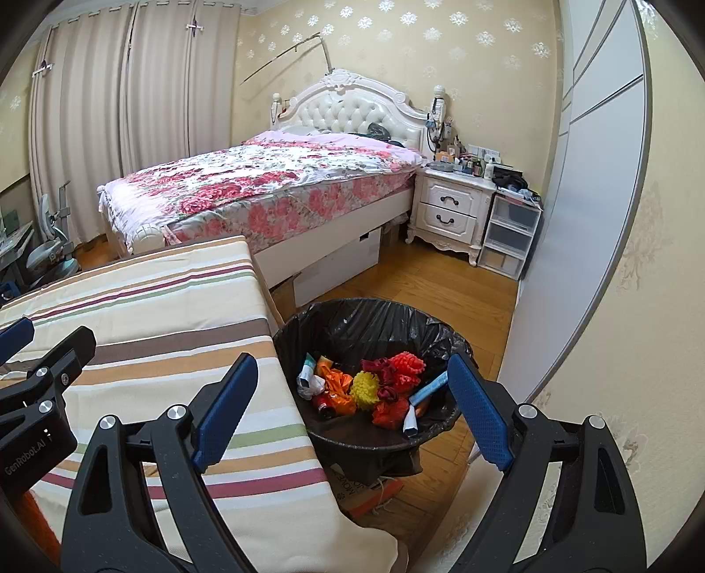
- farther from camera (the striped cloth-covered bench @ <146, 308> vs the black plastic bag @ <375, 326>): The black plastic bag.
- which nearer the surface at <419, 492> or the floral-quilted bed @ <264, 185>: The surface at <419, 492>.
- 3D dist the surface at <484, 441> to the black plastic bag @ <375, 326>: 36.7 centimeters.
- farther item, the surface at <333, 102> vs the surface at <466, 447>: The surface at <333, 102>.
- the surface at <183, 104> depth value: 199.8 centimeters.
